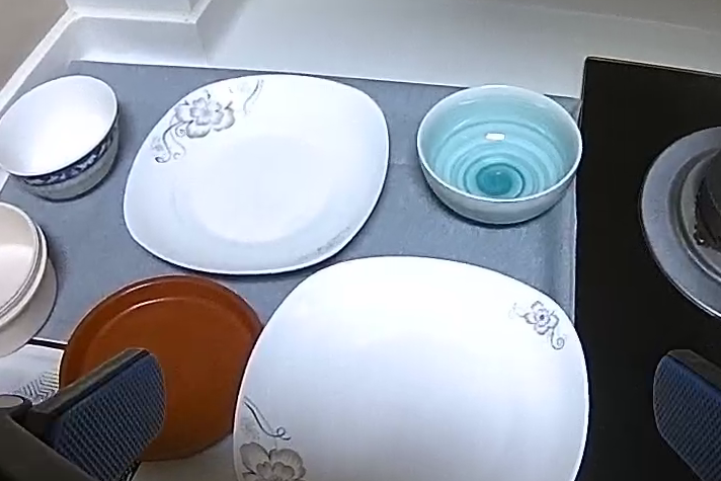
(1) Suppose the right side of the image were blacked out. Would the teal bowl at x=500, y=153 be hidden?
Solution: yes
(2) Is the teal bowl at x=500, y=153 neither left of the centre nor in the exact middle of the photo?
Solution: yes
